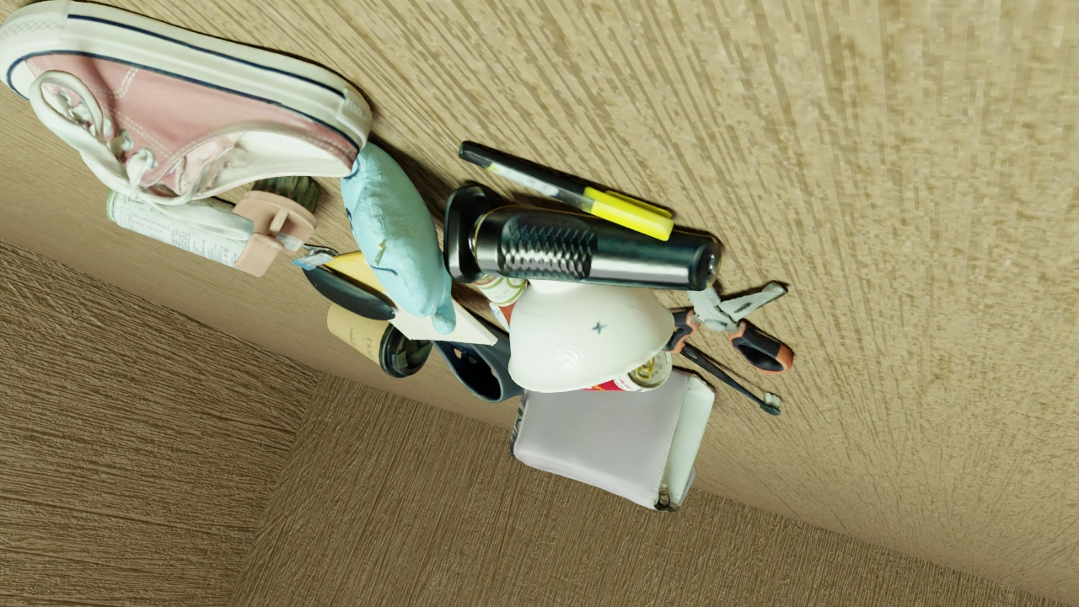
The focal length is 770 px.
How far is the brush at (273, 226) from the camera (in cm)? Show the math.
Opposite edges: (260, 180), (260, 277)
Actual size across the line of sight ≈ 7.8 cm
Size in pixels = 277 - 180 = 97 px
Depth = focal length · actual size / size in pixels = 770 · 7.8 / 97 = 61.9 cm
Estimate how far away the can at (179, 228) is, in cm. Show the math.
Opposite edges: (109, 192), (247, 242)
Actual size across the line of sight ≈ 14.4 cm
Size in pixels = √((247 - 109)² + (242 - 192)²) = 147 px
Depth = focal length · actual size / size in pixels = 770 · 14.4 / 147 = 75.4 cm
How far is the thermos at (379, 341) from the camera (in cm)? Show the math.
Opposite edges: (326, 317), (424, 365)
Actual size across the line of sight ≈ 14.1 cm
Size in pixels = √((424 - 326)² + (365 - 317)²) = 109 px
Depth = focal length · actual size / size in pixels = 770 · 14.1 / 109 = 99.6 cm
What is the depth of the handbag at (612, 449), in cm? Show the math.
Opposite edges: (511, 438), (702, 438)
Actual size across the line of sight ≈ 21.0 cm
Size in pixels = 702 - 511 = 191 px
Depth = focal length · actual size / size in pixels = 770 · 21.0 / 191 = 84.7 cm
